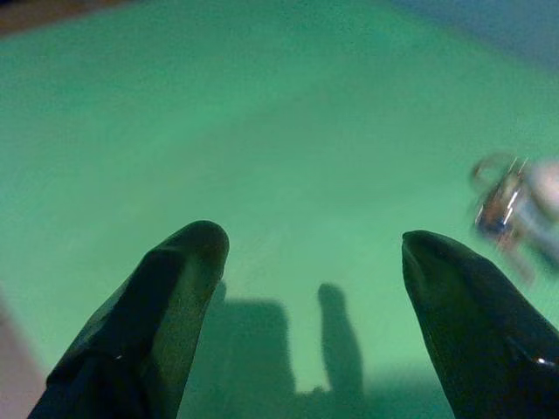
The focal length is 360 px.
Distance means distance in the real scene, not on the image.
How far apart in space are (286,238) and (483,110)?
200mm

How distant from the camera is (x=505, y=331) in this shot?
0.060 metres

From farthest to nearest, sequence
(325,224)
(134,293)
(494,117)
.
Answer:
(494,117) > (325,224) > (134,293)

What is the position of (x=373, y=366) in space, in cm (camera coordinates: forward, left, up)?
(15.6, -4.0, -6.9)

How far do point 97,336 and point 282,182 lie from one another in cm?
16.5

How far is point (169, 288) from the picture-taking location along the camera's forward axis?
6.7 cm

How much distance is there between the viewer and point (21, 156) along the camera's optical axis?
219 mm

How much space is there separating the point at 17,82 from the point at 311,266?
262mm

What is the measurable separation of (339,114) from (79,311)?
0.206 metres

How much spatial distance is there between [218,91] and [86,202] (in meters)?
0.130

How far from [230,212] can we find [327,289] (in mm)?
69

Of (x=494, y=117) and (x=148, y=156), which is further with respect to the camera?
(x=494, y=117)

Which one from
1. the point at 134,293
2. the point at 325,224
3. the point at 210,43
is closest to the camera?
the point at 134,293

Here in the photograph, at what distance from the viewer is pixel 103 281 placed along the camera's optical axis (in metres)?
0.172

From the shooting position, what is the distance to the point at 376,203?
0.213 metres

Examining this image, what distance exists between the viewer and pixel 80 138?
0.232 m

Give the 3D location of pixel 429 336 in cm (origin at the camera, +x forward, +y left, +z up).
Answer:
(8.7, -3.6, -3.1)

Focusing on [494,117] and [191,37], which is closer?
[494,117]

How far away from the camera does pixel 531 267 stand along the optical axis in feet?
0.630

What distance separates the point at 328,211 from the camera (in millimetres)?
207

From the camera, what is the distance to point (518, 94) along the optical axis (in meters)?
0.296

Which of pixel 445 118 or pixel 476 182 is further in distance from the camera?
pixel 445 118

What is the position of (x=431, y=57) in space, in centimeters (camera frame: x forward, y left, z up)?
(32.6, -13.7, 13.9)
